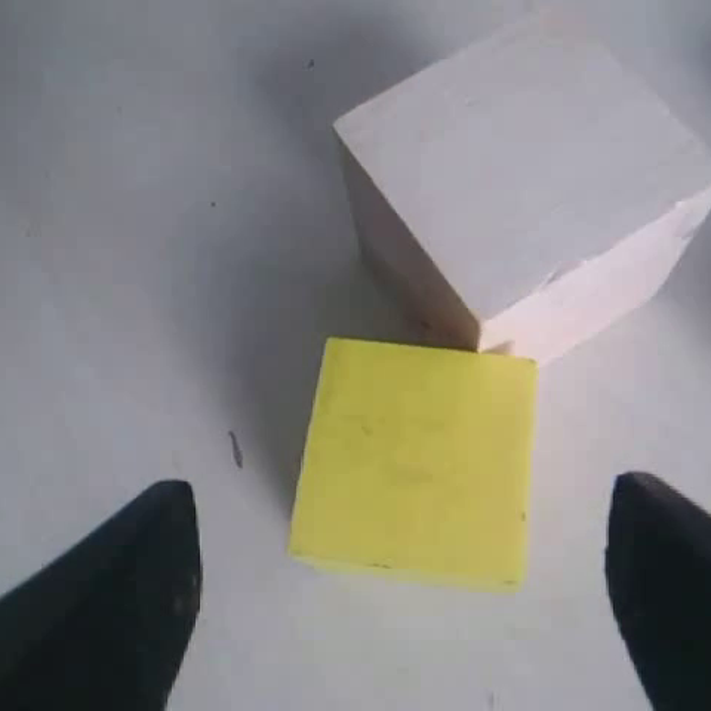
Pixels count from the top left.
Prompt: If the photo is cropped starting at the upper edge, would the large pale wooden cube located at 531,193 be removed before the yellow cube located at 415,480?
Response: yes

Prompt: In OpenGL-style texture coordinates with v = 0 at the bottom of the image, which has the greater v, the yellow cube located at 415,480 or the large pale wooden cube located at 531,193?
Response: the large pale wooden cube

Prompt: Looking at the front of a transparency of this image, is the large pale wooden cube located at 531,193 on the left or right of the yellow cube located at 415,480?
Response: right

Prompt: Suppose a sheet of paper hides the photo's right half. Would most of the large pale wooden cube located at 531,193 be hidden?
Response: yes

